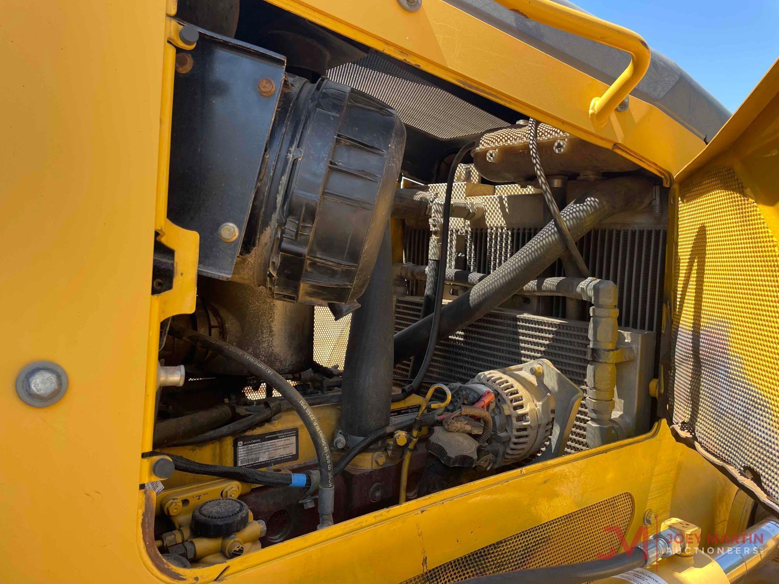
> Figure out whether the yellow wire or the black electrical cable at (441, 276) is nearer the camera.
the yellow wire
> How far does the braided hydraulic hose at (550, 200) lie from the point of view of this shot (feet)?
4.9 feet
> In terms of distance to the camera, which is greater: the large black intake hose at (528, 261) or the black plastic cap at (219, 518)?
the large black intake hose
